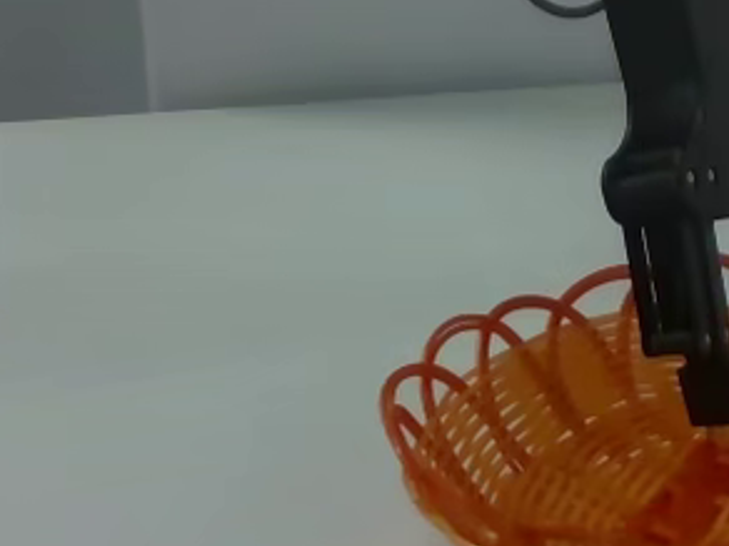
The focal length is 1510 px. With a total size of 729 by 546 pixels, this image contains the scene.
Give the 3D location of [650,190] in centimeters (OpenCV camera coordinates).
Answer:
(6.8, -2.0, 35.8)

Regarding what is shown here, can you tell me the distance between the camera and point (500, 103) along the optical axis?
85.2 centimetres

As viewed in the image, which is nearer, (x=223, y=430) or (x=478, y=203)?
(x=223, y=430)

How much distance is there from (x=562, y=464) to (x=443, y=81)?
51.9 centimetres

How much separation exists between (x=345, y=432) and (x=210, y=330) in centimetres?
9.7

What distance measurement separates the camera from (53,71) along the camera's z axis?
3.643ft

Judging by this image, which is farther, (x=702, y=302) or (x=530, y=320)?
(x=530, y=320)

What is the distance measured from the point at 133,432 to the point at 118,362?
0.185ft

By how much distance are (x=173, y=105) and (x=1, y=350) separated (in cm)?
35.8

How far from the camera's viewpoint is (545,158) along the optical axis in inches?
29.13

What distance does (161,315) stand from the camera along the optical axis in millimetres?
542

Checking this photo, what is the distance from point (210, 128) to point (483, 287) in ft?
0.91

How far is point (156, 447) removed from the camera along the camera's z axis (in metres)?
0.44

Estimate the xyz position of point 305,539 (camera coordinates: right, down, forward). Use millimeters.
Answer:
(-15, 69, 390)

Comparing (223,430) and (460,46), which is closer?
(223,430)

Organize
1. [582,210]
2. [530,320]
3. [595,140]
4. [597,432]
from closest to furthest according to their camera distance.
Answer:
[597,432]
[530,320]
[582,210]
[595,140]

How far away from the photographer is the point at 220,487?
0.42 m

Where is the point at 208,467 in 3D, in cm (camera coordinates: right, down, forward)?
(-4.4, 5.5, 42.9)

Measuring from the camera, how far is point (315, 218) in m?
0.65

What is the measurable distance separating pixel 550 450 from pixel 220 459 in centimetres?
10.1

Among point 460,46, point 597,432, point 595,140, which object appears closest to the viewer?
point 597,432

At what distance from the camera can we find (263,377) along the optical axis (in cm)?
48.8

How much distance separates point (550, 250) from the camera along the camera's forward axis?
1.993ft
